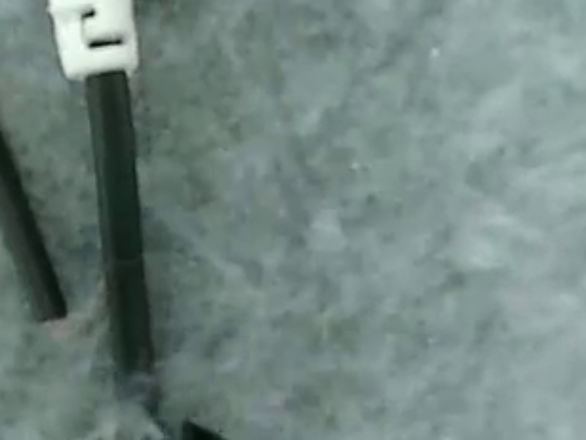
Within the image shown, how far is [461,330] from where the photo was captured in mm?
124

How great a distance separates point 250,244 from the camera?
4.87 inches

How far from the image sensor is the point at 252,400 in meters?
0.12

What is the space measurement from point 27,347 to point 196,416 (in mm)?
27

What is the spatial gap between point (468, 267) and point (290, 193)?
0.03 metres

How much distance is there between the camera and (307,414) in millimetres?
124

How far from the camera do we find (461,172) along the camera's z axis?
12.4 centimetres

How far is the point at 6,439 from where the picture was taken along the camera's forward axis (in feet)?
0.40

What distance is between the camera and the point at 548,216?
124 millimetres

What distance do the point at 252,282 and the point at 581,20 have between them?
0.06 m

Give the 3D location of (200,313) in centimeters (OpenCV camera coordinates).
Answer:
(-1.3, 1.3, 12.4)

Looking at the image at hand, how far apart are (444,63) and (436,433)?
0.05 meters

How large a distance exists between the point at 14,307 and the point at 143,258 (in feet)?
0.07

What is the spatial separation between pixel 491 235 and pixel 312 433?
0.04m

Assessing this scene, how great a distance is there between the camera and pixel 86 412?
0.12 metres

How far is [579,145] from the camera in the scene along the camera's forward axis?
124 mm

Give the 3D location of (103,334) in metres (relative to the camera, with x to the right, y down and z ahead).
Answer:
(-0.028, 0.017, 0.123)

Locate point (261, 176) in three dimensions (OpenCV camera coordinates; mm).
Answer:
(-5, -6, 124)
